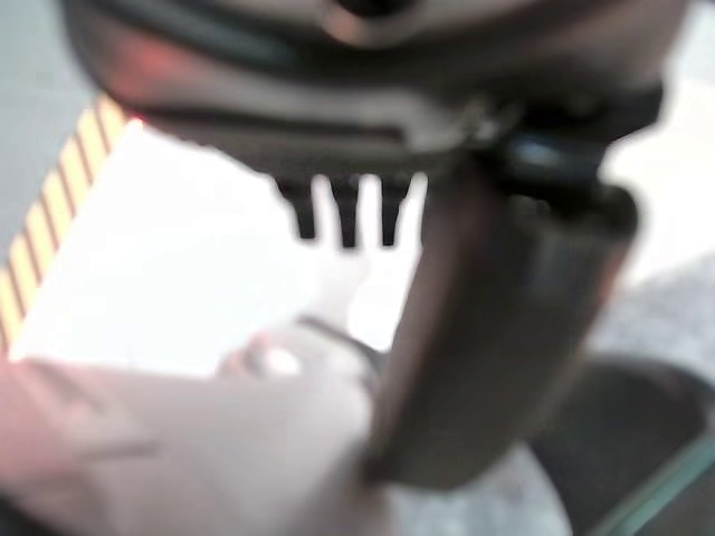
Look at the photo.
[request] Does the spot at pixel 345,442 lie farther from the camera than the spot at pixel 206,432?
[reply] Yes
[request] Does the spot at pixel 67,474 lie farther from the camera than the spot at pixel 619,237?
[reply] Yes
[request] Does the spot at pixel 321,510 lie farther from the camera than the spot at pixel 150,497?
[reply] Yes
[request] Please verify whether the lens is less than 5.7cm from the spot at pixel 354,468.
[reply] No
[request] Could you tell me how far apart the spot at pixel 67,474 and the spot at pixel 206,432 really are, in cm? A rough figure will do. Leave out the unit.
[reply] 3
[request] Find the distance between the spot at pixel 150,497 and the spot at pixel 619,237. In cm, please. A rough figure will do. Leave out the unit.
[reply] 10
